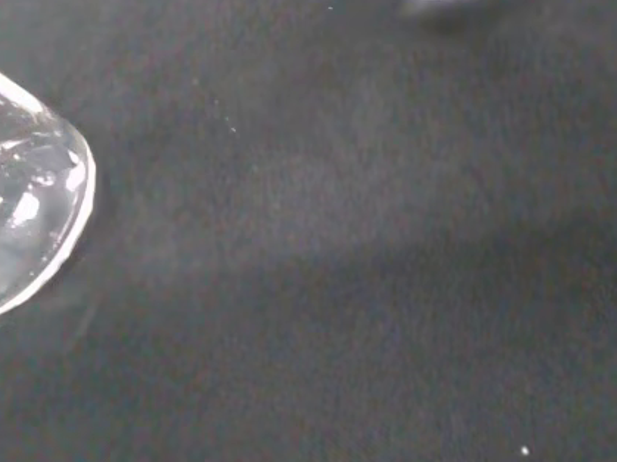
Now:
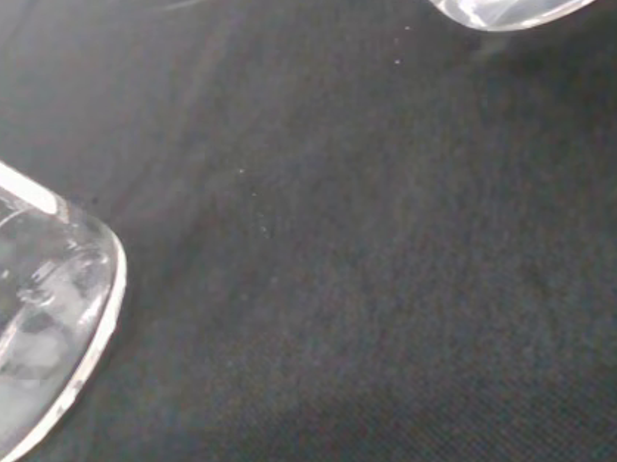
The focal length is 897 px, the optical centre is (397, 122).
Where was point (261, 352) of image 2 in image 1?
[257, 218]
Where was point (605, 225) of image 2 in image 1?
[516, 141]
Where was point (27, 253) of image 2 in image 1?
[23, 144]
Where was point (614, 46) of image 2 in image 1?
[510, 23]
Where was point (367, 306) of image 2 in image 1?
[345, 188]
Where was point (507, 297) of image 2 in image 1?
[454, 183]
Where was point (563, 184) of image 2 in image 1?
[484, 113]
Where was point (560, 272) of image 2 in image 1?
[489, 168]
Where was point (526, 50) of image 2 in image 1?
[444, 16]
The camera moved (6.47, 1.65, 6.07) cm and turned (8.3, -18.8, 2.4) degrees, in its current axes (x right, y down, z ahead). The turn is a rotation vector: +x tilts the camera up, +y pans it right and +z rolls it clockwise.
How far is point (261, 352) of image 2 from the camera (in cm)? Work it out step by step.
Same point in image 1: (257, 218)
Lens distortion: small
Corrected for the turn = (257, 218) rotated by (-8.3, 18.8, -2.4) degrees = (562, 354)
Shift in x = 562 - 261 = 301 px
Pixels from centre = 562 - 397 = 165 px
Depth = (focal length * move right - pixels from centre * move ahead) / shift = (897 * 6.47 - 165 * 6.07) / 301 = (5803.59 - 1001.55) / 301 = 4802.04 / 301 = 16.0 cm
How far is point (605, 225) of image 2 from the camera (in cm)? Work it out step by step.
Same point in image 1: (516, 141)
Lens distortion: small
Corrected for the turn = (516, 141) rotated by (-8.3, 18.8, -2.4) degrees = (850, 270)
Shift in x = 850 - 605 = 245 px
Pixels from centre = 850 - 397 = 453 px
Depth = (focal length * move right - pixels from centre * move ahead) / shift = (897 * 6.47 - 453 * 6.07) / 245 = (5803.59 - 2749.71) / 245 = 3053.88 / 245 = 12.5 cm
